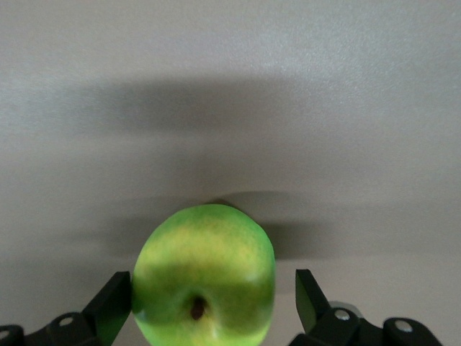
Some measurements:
Straight-line range from the fingertips to the apple: 3.7 cm.
